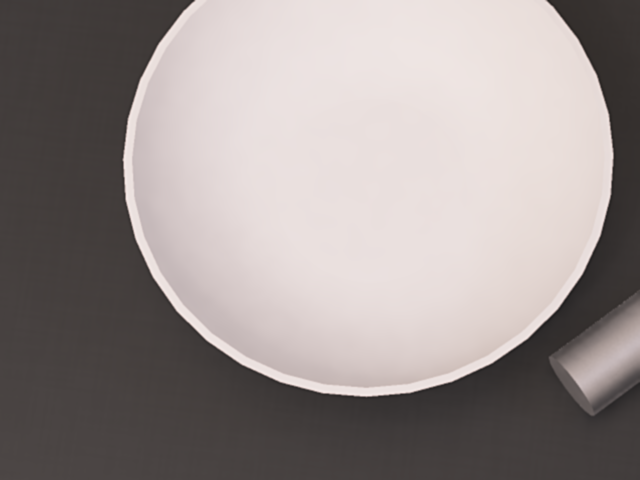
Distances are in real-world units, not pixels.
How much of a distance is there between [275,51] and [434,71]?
0.199ft

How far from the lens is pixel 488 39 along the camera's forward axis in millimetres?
1046

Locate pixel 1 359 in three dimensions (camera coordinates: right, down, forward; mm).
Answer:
(-119, 45, 1041)

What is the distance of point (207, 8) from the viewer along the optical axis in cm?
103.2

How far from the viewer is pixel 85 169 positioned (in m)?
1.060

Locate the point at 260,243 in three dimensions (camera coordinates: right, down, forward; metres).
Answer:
(-0.022, 0.001, 1.043)

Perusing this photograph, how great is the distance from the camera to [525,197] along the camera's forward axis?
1037 mm

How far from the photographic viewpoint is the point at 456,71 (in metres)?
1.054

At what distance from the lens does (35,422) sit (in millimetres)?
1034

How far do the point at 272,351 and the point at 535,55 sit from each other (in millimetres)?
148

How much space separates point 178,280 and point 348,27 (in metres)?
0.123

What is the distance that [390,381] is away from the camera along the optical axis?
0.996 m

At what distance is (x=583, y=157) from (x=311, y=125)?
0.351 ft

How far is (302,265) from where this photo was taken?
1.041 meters

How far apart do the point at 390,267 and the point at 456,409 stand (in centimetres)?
5.9

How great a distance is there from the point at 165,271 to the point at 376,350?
0.272 feet

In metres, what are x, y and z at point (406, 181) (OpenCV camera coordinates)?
(0.033, -0.022, 1.048)

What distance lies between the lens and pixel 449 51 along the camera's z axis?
3.456 ft
